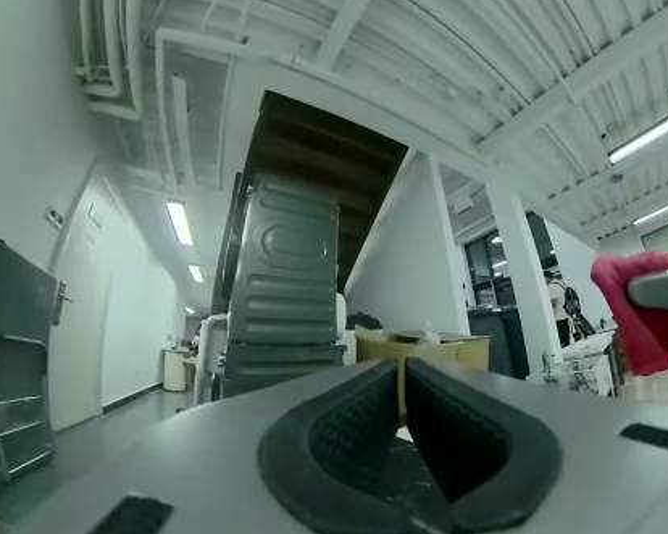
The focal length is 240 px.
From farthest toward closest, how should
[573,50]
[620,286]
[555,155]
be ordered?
[555,155] > [573,50] > [620,286]

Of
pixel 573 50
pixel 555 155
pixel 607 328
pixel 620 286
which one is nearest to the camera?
pixel 620 286

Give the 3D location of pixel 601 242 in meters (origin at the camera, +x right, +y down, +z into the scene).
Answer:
(5.921, -0.414, 3.370)

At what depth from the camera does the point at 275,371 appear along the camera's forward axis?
1.014 m

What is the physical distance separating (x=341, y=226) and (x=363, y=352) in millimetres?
1410

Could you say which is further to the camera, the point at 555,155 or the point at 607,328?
the point at 607,328

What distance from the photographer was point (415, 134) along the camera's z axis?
1692 millimetres

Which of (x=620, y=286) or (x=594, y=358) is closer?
(x=620, y=286)

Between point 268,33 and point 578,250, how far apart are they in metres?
6.069

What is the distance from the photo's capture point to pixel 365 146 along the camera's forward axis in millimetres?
1915

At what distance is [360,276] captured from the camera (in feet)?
9.153

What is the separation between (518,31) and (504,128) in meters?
0.931

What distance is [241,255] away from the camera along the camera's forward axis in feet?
3.628

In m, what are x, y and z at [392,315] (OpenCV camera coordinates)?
(0.507, 0.438, 2.109)

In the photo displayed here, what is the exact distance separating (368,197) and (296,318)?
1.626m

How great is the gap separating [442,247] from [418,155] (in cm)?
100.5

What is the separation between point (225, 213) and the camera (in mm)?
2941

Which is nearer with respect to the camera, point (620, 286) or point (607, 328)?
point (620, 286)

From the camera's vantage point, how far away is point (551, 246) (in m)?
3.485

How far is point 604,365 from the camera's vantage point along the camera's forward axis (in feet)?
2.789

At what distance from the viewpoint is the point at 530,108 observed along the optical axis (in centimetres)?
139.9

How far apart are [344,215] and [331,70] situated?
1350mm

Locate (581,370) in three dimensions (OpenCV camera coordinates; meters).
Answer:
(1.319, 0.642, 0.866)
